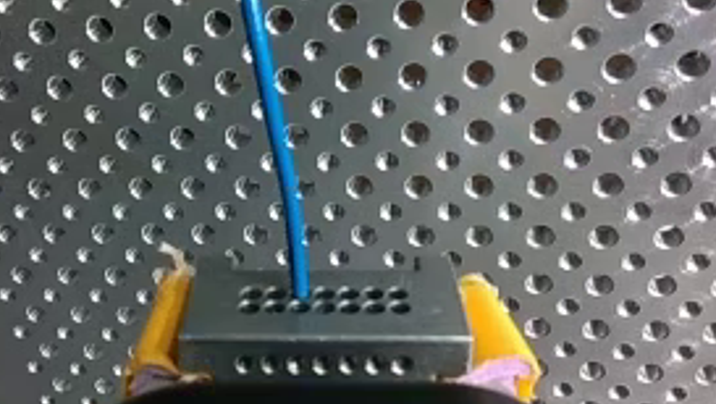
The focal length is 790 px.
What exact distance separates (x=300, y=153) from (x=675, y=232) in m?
0.127

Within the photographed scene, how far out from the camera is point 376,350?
0.103m

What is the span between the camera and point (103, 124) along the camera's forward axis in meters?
0.270

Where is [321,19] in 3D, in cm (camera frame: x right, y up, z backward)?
(-1.1, 5.6, -24.1)

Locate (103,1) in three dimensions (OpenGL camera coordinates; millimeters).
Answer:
(-81, 64, -246)

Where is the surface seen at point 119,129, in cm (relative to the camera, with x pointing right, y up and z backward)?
(-8.3, 2.5, -27.1)

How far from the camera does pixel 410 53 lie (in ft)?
0.799

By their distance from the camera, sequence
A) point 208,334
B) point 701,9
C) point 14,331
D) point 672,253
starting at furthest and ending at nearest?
point 14,331
point 672,253
point 701,9
point 208,334

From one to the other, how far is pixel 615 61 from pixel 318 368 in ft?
0.561

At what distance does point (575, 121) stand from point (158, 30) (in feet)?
0.446

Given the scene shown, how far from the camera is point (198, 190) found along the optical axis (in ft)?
0.931

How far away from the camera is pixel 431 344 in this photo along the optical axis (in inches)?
4.04

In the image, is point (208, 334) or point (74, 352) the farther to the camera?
point (74, 352)

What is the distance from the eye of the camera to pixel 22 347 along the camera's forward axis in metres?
0.336

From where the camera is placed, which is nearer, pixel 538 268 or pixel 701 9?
pixel 701 9

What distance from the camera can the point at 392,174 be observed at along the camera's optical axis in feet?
0.877

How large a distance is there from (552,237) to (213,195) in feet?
0.391

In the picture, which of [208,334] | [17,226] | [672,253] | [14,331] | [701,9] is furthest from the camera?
[14,331]

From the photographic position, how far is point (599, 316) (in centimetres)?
28.8

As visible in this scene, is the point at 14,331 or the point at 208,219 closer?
the point at 208,219

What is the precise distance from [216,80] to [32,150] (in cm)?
7.8

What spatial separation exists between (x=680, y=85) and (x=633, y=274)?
70 millimetres

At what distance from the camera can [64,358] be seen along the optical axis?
335mm
